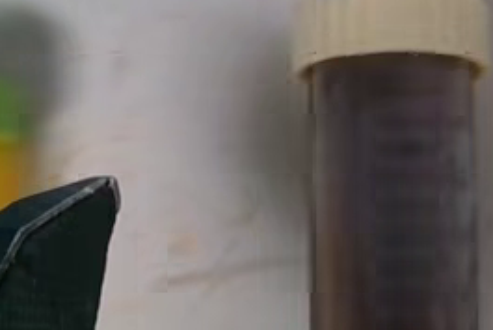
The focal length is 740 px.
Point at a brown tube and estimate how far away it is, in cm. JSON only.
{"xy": [391, 291], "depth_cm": 11.4}
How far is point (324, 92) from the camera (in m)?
0.12
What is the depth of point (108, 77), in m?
0.15
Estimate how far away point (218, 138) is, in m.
0.14
